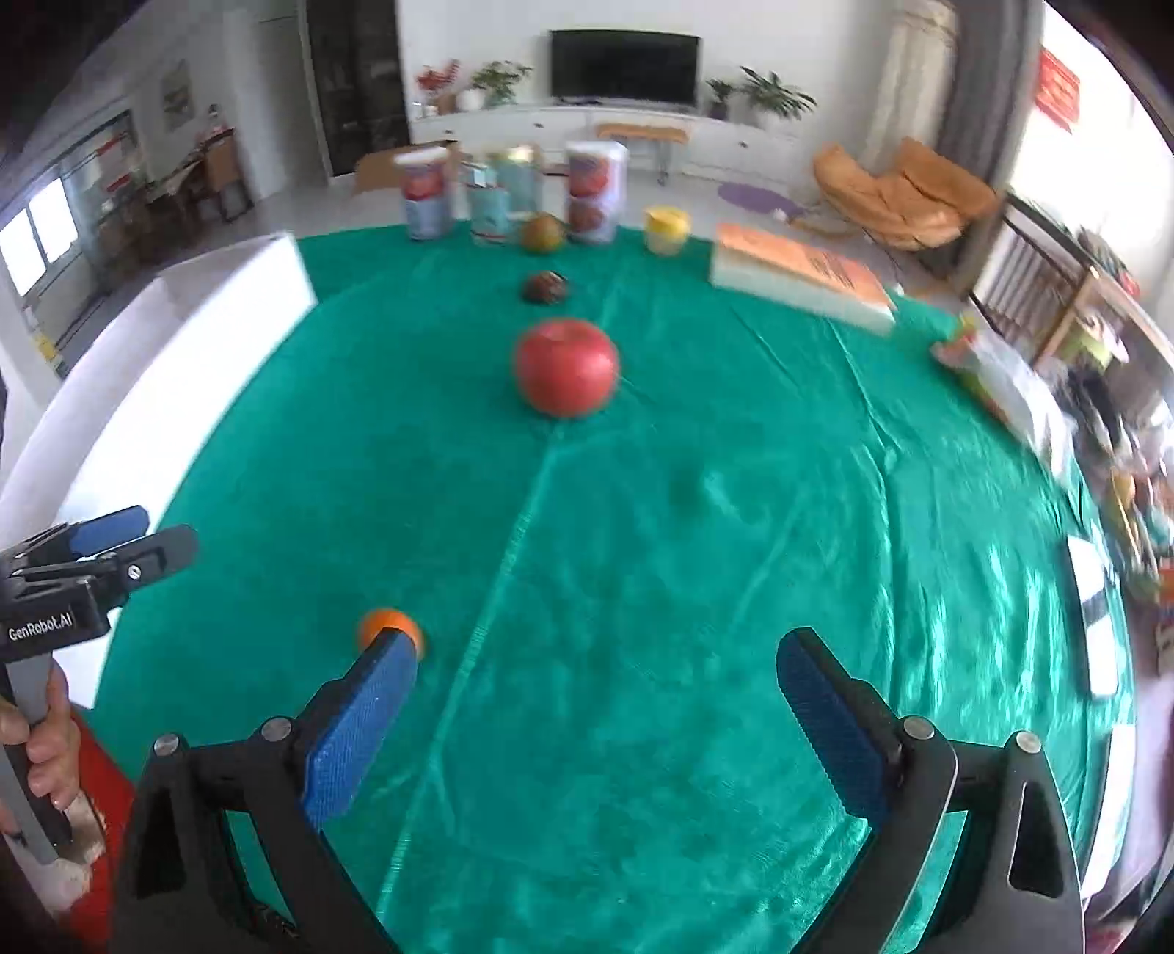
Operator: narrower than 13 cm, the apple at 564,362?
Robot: yes
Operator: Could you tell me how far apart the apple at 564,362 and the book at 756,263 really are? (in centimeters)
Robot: 29.0 cm
